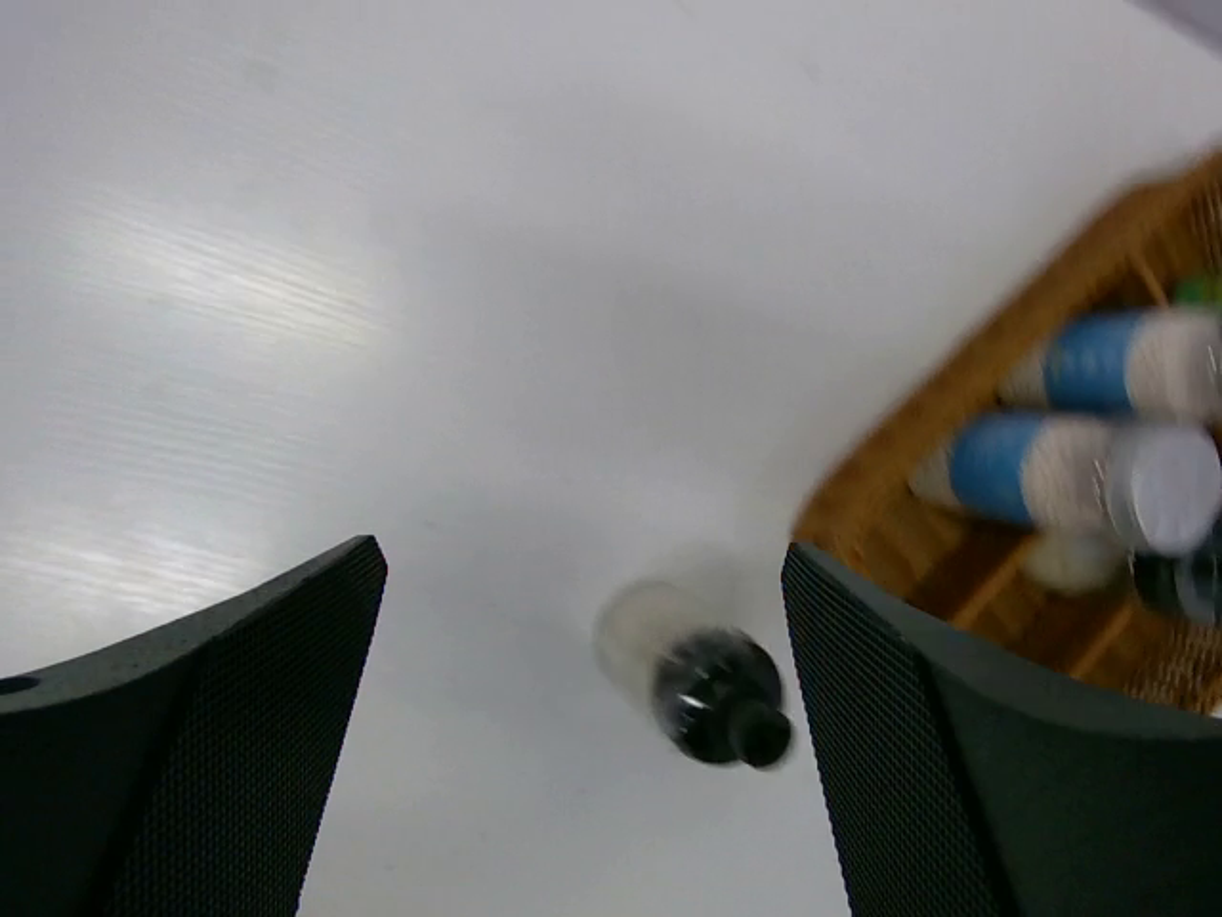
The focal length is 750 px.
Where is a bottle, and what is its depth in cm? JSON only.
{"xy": [690, 669], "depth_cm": 32.6}
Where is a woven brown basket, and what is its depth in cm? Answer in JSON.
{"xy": [948, 562], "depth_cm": 46.1}
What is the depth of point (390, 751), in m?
0.393
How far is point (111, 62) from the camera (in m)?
0.334
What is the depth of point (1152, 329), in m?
0.379
